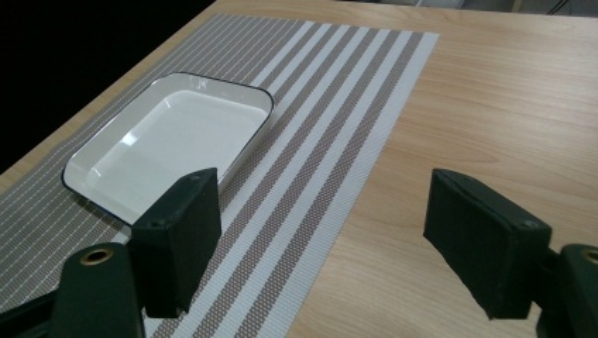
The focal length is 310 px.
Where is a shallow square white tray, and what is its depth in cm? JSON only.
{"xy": [189, 128], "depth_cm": 28.2}
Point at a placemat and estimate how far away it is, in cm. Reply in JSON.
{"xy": [337, 71], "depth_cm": 29.1}
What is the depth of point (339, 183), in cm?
21.4
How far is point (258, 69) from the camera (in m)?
0.317
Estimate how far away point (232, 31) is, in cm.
38.0
